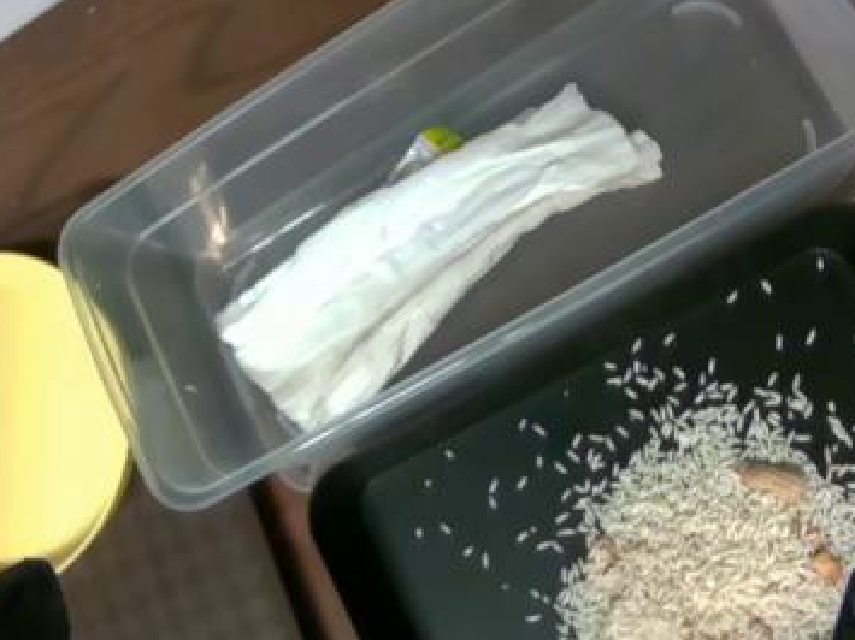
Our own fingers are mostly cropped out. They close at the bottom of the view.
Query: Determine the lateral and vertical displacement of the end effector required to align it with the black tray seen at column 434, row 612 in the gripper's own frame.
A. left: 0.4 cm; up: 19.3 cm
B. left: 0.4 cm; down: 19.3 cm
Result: B
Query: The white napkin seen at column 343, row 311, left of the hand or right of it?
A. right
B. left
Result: B
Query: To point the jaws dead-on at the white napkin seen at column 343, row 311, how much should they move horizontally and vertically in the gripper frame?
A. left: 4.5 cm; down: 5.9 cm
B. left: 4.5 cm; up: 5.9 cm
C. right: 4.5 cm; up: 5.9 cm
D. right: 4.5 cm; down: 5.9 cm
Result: A
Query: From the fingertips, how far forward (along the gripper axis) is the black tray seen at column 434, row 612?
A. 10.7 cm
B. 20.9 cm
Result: B
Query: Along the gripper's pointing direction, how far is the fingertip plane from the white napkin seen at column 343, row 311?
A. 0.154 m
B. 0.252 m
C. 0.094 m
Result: B
